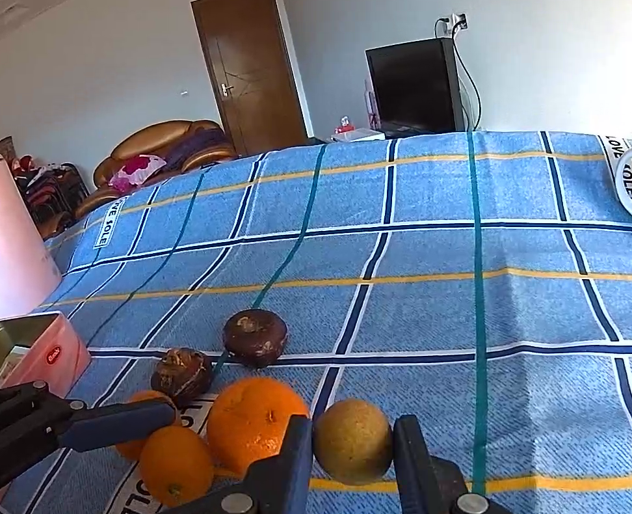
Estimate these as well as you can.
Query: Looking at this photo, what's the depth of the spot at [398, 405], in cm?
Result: 17.5 centimetres.
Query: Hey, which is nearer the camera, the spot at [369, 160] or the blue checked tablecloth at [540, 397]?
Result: The blue checked tablecloth at [540, 397].
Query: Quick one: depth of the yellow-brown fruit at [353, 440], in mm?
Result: 103 millimetres.
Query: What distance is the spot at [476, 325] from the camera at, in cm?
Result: 20.9 centimetres.
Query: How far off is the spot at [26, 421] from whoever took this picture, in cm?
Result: 12.2 centimetres.
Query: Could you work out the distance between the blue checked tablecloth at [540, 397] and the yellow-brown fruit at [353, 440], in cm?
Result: 10.5 centimetres.
